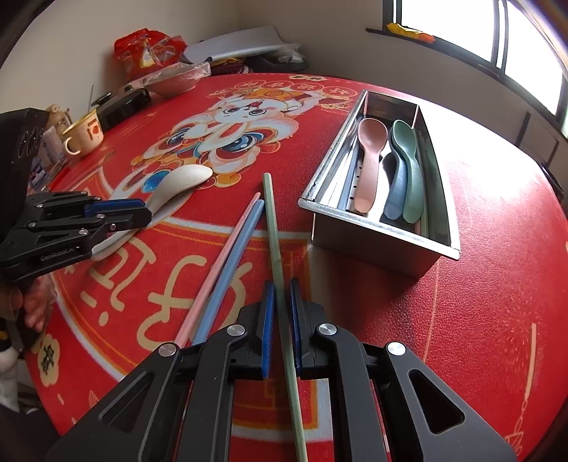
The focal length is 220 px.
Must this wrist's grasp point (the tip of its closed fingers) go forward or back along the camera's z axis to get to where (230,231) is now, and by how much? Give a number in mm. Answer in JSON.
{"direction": "forward", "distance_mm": 31}

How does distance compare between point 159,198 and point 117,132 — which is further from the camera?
point 117,132

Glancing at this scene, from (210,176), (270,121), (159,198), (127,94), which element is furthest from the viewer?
(127,94)

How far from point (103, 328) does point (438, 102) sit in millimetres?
1427

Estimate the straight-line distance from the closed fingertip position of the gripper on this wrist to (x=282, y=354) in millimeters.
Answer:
36

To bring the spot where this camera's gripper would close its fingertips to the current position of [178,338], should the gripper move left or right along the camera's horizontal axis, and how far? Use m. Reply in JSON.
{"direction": "left", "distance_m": 0.062}

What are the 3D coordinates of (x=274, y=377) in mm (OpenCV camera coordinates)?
(-3, 74, 99)

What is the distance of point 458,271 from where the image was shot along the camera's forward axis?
0.124 meters

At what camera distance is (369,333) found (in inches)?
4.28

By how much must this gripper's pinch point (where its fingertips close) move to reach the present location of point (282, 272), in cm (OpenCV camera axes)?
(0.1, -1.4, 0.8)

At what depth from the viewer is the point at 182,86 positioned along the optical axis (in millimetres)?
445

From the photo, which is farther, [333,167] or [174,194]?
[174,194]

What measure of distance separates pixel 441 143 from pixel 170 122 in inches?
17.95

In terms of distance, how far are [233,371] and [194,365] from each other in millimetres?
14

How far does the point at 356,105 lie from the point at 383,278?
0.653 ft

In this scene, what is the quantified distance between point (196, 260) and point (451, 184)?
0.261 m

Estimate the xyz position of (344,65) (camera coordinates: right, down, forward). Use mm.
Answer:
(352, -933, 897)

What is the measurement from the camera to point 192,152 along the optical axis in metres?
0.240

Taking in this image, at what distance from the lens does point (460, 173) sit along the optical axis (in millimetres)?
195

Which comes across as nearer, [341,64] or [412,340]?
[412,340]

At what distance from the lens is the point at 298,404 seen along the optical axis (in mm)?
88

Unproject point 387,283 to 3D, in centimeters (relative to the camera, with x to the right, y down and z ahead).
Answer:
(6.9, 3.0, 12.7)

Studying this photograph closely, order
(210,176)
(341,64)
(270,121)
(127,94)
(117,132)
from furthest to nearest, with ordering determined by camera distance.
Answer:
(341,64)
(127,94)
(117,132)
(270,121)
(210,176)

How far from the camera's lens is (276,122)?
0.273 m

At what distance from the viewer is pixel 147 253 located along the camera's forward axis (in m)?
0.153

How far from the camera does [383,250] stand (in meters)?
0.119

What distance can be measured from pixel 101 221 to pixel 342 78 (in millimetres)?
1304
